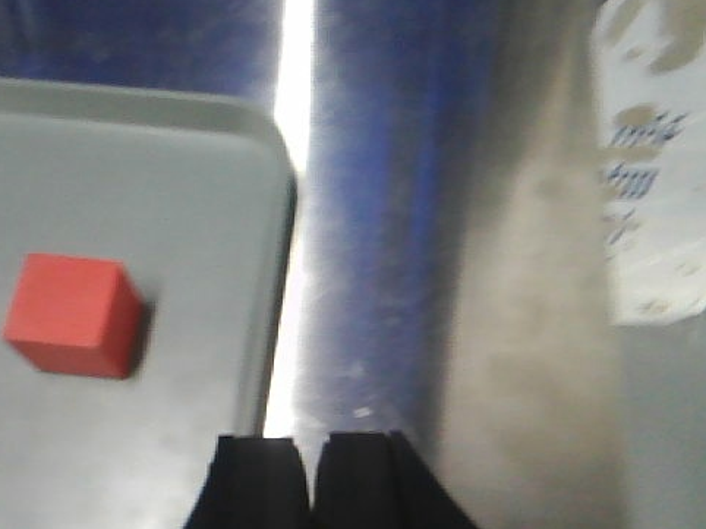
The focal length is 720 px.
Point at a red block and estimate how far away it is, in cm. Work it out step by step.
Pixel: (73, 315)
Edges: (10, 307), (140, 323)
Size in the image = sqrt((140 - 10)^2 + (323 - 307)^2) = 131 px
True size ≈ 5.0 cm
Depth = focal length * true size / size in the image = 720 * 5.0 / 131 = 27.5 cm
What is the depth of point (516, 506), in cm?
25.7
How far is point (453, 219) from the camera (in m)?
0.316
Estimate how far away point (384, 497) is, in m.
0.096
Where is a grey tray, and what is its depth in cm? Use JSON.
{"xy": [19, 498], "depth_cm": 26.2}
